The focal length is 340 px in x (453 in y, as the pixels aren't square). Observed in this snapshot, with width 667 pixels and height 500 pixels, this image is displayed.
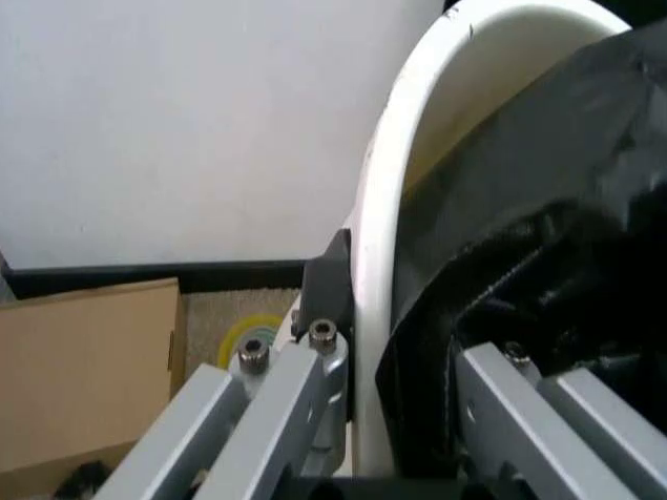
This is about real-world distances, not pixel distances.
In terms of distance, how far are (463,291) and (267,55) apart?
1.251 feet

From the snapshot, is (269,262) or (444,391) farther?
(269,262)

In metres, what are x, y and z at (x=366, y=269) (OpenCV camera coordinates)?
(0.009, 0.004, 0.096)

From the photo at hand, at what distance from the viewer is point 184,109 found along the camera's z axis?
423 mm

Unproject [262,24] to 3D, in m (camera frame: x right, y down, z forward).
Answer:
(-0.081, -0.192, 0.386)

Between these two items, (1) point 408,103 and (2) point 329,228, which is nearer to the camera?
(1) point 408,103

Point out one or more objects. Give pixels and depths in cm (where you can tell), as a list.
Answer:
- garbage bag (543, 208)
- trash bin (380, 229): 9.7 cm

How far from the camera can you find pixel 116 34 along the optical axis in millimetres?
369

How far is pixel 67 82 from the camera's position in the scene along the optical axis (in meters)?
0.386

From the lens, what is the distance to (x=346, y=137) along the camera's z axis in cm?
47.4

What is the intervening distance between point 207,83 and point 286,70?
0.096 metres

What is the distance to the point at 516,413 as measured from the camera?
0.065 metres

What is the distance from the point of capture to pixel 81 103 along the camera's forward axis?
401mm

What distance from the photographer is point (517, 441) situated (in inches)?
2.54

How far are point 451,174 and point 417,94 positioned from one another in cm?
2.6

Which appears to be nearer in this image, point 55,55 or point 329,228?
point 55,55

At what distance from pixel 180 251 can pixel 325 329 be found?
506 mm

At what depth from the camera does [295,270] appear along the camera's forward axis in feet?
1.900
